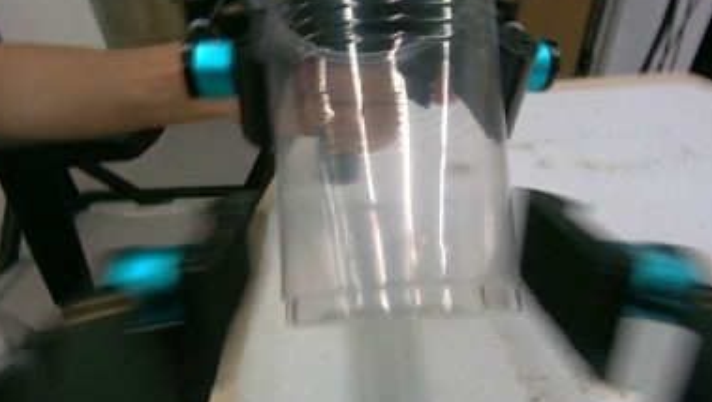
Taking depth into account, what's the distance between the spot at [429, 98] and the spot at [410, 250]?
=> Best guess: 3.8 cm.
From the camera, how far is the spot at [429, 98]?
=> About 10.1 cm.
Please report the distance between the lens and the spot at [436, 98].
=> Close to 10.1 cm.
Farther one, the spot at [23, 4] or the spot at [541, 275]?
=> It's the spot at [23, 4].
